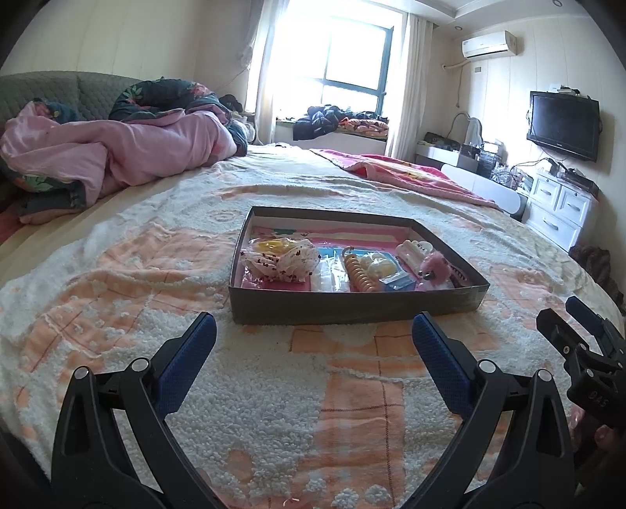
Q: Can you estimate how far the white spotted scrunchie at <286, 259> is from the blue packet at <399, 282>? (in cm) A rough figure will do. Format: JSON
A: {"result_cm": 12}
Q: distance camera the shallow grey cardboard box at <352, 305>
(in cm) A rough figure will do. Format: JSON
A: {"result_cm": 21}
Q: Which one's nearer, the white hair clip at <415, 251> or the bunched pink duvet at <117, 153>? Format: JSON
A: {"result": "white hair clip"}
